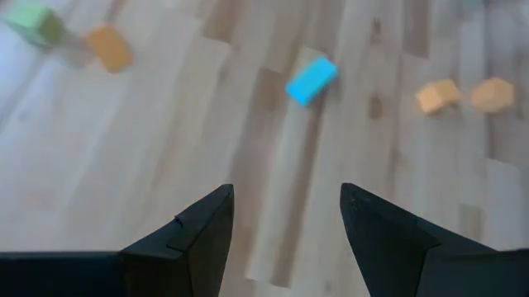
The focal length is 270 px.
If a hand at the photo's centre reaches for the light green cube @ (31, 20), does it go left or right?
left
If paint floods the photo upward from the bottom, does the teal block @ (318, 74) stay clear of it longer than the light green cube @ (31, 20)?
no
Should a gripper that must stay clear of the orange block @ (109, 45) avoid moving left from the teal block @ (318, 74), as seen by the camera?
yes
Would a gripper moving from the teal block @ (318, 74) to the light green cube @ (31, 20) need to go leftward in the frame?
yes
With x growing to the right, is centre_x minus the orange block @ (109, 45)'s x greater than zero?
yes
